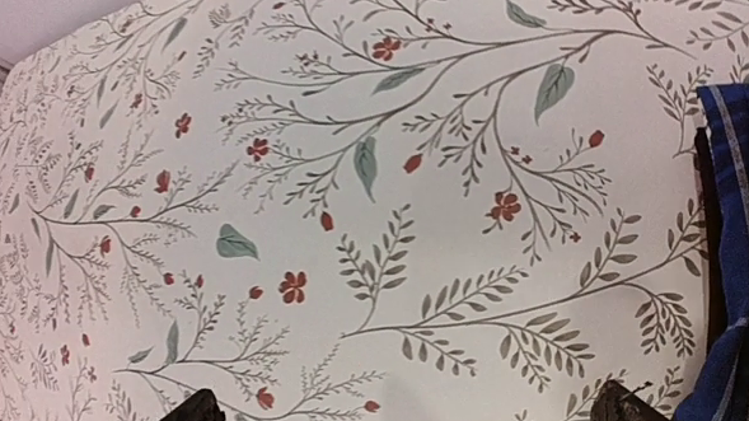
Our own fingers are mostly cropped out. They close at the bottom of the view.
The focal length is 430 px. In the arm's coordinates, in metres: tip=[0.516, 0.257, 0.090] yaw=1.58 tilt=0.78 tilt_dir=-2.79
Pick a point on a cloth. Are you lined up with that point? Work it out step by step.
Cloth: pixel (743, 112)
Spot straight below the gripper: (470, 370)
Error right in the image ≈ 0.117 m
Error up in the image ≈ 0.084 m
Image right, in the arm's axes = (cos(yaw), sin(yaw)) = (cos(1.58), sin(1.58)) = (-0.009, 1.000)
Image up, in the arm's axes = (-sin(yaw), cos(yaw)) = (-1.000, -0.009)
Move = error right × image right + error up × image up = 0.117 × (-0.009, 1.000) + 0.084 × (-1.000, -0.009) = (-0.085, 0.116) m
New position = tip + move = (0.516, 0.257) + (-0.085, 0.116) = (0.431, 0.373) m
Length of the move = √((-0.085)² + 0.116²) = 0.144 m
Lined up (within 0.02 m)? 0.144 ≥ 0.02, so no
